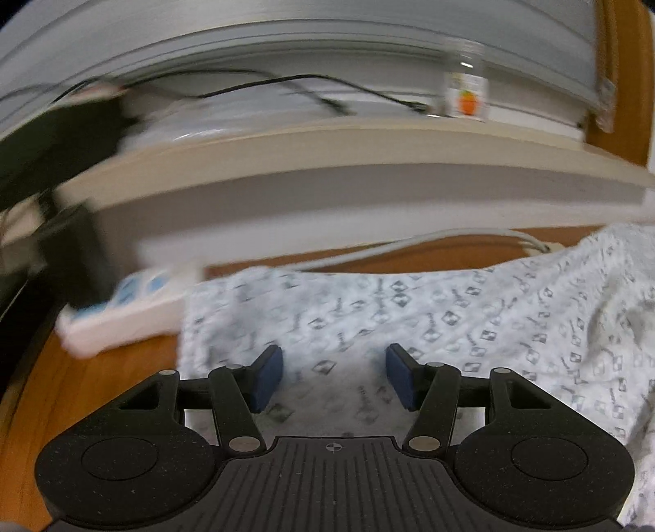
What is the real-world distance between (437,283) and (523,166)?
0.136 meters

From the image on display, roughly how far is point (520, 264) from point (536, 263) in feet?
0.068

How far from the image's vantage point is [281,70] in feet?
0.764

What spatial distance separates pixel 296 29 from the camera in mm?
205

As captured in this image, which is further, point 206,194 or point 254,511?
point 206,194

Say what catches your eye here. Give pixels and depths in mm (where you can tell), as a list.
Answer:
- small jar [467, 96]: 226 mm
- black cable [280, 80]
- bench [62, 389]
- garment [450, 327]: 172 mm

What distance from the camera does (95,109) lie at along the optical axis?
0.548 ft

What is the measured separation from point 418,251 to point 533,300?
0.108 meters

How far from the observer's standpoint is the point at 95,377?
5.87 inches

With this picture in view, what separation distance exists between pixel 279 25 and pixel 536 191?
31.4 centimetres

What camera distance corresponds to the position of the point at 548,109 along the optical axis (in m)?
0.313

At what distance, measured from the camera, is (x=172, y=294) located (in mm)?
178

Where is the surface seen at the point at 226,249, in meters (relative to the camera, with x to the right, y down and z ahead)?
(-0.090, -0.023, 0.247)

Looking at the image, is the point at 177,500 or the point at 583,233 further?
the point at 583,233

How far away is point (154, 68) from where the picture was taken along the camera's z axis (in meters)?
0.192

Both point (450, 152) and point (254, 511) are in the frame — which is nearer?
point (254, 511)

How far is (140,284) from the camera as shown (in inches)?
7.35

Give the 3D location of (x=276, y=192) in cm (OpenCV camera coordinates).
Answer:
(-4.5, -6.6, 23.3)
